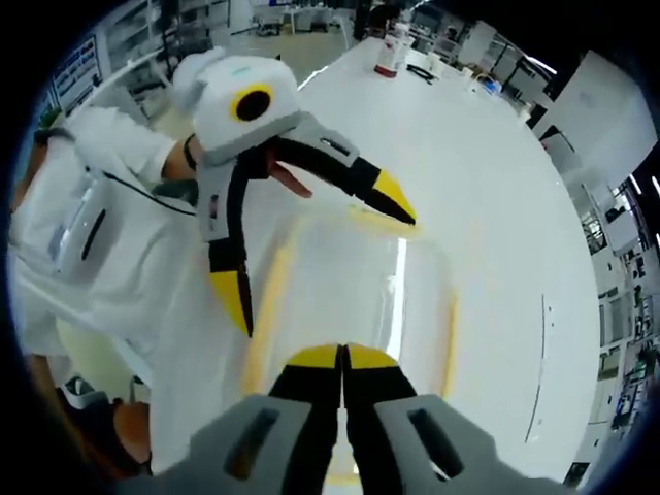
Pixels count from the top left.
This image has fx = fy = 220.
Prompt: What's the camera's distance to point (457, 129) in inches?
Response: 16.3

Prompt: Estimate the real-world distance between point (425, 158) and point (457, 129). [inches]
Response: 8.6

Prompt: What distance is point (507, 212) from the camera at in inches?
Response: 12.8

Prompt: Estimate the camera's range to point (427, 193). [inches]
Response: 11.4

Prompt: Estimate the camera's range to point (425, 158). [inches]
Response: 12.8

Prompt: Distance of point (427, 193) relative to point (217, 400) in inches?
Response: 14.2

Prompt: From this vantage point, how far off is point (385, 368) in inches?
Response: 3.2

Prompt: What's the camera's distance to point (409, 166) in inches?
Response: 12.1

